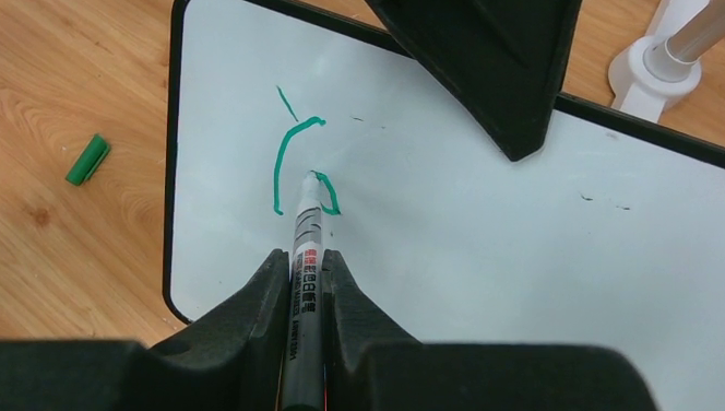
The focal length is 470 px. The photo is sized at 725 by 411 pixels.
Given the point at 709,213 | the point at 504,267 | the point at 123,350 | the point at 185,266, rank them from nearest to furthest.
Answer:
1. the point at 123,350
2. the point at 709,213
3. the point at 504,267
4. the point at 185,266

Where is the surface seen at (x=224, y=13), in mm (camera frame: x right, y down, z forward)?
(-53, -73, 174)

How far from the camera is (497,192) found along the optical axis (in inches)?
7.18

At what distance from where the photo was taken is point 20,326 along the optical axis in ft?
1.00

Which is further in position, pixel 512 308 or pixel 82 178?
pixel 82 178

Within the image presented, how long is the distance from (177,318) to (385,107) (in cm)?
20.1

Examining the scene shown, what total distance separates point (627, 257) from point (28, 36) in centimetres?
46.7

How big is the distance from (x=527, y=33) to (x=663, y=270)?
10.6cm

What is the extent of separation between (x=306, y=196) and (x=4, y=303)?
0.27 metres

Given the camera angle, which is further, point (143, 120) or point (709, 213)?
point (143, 120)

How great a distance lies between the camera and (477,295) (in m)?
0.21

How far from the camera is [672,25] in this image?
16.11 inches

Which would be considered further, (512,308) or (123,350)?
(512,308)

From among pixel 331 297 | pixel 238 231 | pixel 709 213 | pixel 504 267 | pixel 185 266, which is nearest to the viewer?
pixel 331 297

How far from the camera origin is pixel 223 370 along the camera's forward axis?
0.05 metres

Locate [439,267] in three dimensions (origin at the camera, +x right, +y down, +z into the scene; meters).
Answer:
(0.033, 0.027, 0.208)

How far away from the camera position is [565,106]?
0.529 ft

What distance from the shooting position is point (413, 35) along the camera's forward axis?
137mm

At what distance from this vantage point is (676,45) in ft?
1.17

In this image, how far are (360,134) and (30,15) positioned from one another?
15.14 inches

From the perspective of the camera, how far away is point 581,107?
0.16 m

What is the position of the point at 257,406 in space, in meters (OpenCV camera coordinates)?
(-0.017, 0.032, 0.075)

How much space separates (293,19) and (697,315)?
18.9 centimetres
